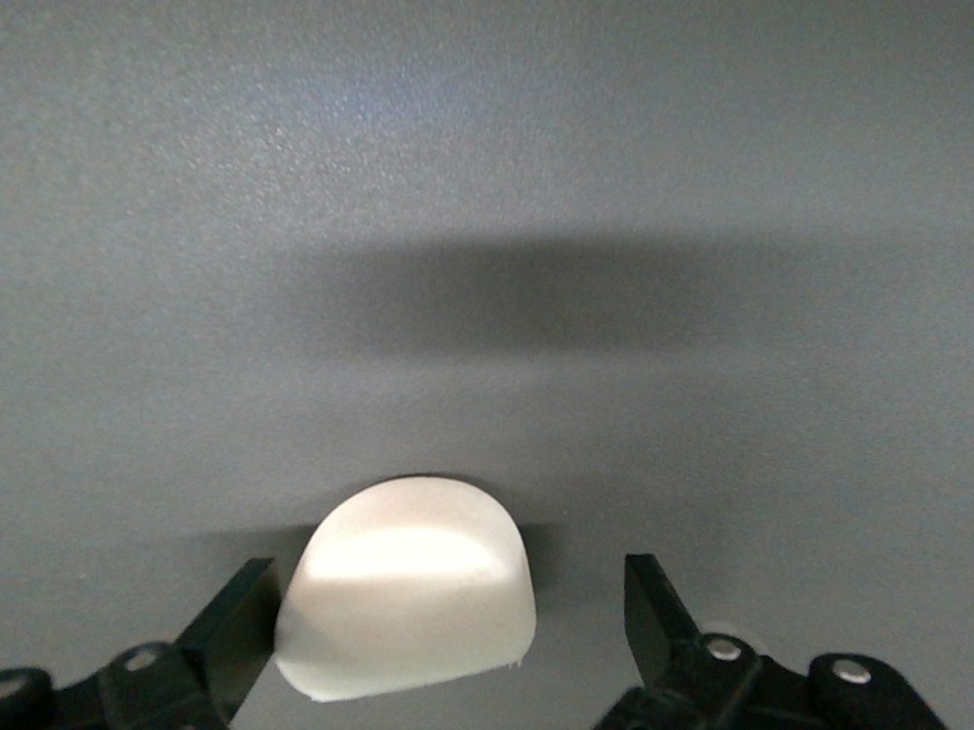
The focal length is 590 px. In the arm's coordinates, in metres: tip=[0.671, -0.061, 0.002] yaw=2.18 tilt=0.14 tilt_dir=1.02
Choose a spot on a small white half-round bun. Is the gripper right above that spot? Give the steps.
Small white half-round bun: pixel (407, 590)
Where the gripper would land: (454, 594)
Offset right in the image ≈ -0.010 m
Offset up in the image ≈ 0.017 m
Image right, in the arm's axes = (cos(yaw), sin(yaw)) = (cos(2.18), sin(2.18)) = (-0.572, 0.820)
Image up, in the arm's axes = (-sin(yaw), cos(yaw)) = (-0.820, -0.572)
Move = offset right * image right + offset up * image up = -0.010 * (-0.572, 0.820) + 0.017 * (-0.820, -0.572) = (-0.008, -0.018) m
Goal = tip + move = (0.671, -0.061) + (-0.008, -0.018) = (0.663, -0.079) m
Length of the move = sqrt((-0.008)^2 + (-0.018)^2) = 0.01970 m
Lined up (within 0.02 m)? 0.01970 < 0.02, so yes
